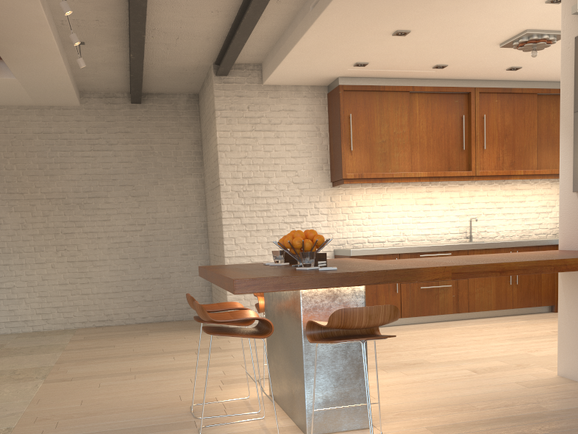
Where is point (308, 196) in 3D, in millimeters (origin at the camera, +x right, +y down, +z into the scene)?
(233, -228, 7743)

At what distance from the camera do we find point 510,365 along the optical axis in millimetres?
4919

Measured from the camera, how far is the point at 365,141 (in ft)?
24.5

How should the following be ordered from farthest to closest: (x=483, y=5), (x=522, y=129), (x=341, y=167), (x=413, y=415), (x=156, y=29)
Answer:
(x=522, y=129) > (x=341, y=167) > (x=156, y=29) > (x=483, y=5) > (x=413, y=415)

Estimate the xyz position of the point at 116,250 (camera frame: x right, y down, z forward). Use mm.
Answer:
(-2303, 458, 8712)

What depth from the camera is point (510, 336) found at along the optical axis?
20.6 feet

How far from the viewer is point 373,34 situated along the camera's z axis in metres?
5.95

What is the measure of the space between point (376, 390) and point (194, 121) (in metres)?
5.60

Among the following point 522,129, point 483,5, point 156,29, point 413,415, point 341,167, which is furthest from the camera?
point 522,129

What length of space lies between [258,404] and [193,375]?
1199mm

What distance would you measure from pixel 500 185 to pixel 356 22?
12.1 ft

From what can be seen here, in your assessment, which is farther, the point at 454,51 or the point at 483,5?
the point at 454,51

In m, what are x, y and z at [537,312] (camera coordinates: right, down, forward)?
(3.11, 1.17, 7.83)

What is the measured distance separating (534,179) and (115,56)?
16.6 ft

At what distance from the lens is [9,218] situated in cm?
843

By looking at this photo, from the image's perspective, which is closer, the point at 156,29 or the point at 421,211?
the point at 156,29

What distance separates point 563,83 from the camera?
4554 mm

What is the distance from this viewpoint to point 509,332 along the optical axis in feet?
21.4

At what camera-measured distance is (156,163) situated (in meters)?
8.89

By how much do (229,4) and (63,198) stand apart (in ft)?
13.2

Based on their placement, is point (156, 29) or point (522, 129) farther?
point (522, 129)

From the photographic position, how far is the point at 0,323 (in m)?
8.33

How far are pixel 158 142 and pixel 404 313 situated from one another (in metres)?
4.03
